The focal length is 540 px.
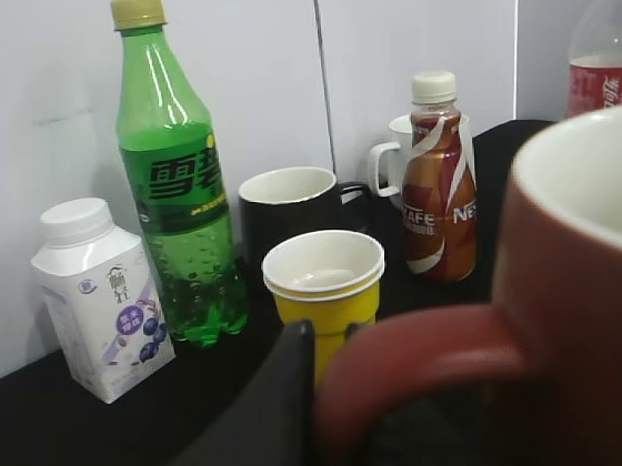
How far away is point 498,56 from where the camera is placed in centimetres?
82.2

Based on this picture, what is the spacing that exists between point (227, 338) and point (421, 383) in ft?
1.102

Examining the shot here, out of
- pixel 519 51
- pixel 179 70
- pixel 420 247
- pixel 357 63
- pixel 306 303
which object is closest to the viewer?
pixel 306 303

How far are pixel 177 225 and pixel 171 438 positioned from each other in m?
0.127

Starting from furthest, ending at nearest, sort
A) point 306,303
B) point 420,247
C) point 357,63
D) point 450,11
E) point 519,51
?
point 519,51 > point 450,11 > point 357,63 > point 420,247 > point 306,303

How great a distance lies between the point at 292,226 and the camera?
407 millimetres

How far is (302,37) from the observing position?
1.735ft

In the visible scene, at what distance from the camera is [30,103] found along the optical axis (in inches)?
14.26

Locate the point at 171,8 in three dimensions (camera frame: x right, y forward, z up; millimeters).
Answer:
(-108, 423, 175)

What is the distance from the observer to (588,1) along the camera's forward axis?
30.04 inches

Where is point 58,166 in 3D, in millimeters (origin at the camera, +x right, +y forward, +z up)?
(-176, 384, 46)

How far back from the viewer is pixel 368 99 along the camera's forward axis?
24.36 inches

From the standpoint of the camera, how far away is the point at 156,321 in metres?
0.364

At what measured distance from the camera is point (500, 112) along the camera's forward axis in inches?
33.89

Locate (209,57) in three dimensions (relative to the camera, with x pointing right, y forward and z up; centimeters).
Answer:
(-8.5, 45.7, 14.8)

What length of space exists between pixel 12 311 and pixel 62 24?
0.198 metres

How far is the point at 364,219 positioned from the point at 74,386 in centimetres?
26.2

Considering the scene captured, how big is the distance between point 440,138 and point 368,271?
0.135 metres

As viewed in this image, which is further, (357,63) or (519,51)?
(519,51)

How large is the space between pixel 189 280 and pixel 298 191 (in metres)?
0.137

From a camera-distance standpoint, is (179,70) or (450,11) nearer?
(179,70)

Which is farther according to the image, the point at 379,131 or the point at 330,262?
the point at 379,131

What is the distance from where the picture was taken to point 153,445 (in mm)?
311
